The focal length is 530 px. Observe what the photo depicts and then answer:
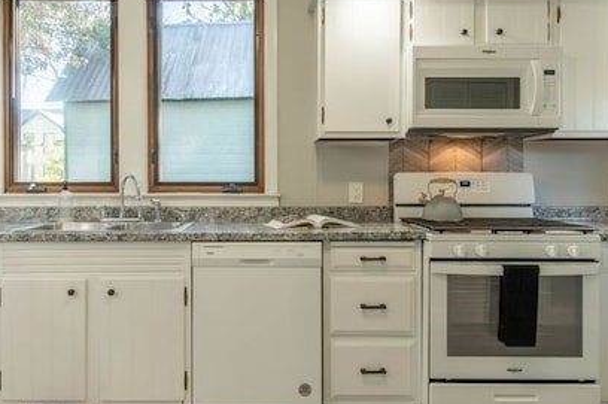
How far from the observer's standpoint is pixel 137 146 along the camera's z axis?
3.00 metres

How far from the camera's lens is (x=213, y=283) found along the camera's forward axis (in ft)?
8.05

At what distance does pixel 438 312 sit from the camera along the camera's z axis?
2472 mm

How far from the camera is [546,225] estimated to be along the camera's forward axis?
2574 millimetres

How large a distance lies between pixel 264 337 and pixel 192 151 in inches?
47.1

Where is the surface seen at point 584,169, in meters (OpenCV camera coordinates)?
(1.59, -0.19, 3.18)

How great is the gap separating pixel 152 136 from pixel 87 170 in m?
0.44

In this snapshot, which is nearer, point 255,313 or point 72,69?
point 255,313

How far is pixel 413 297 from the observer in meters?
2.54

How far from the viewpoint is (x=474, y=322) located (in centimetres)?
249

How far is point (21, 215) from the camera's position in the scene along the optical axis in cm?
294

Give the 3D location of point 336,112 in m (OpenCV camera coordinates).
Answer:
(0.16, -0.46, 2.75)

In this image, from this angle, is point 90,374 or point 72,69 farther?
point 72,69

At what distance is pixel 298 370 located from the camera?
250cm

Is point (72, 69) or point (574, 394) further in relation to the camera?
point (72, 69)

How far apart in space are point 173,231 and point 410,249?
1110mm

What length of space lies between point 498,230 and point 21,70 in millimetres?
2725

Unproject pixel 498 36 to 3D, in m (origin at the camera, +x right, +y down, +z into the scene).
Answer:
(0.99, -0.85, 2.78)

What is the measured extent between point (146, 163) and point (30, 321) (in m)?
1.06

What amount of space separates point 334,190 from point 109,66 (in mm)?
1507

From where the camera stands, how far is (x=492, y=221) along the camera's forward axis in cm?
275
